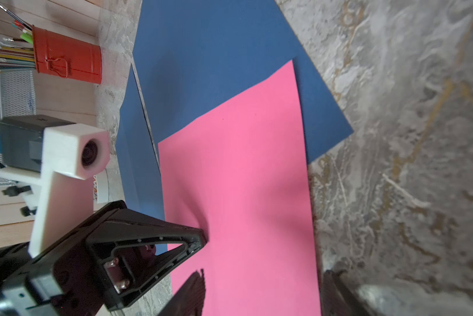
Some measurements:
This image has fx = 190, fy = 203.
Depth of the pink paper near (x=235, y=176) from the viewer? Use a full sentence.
Looking through the camera, the pink paper near (x=235, y=176) is about 5.5in away.

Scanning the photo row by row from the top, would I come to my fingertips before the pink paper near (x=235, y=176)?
No.

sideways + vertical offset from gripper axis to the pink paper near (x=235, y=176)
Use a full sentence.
To face the pink paper near (x=235, y=176) head-on, the hand should translate 0.9in left and 0.9in up.

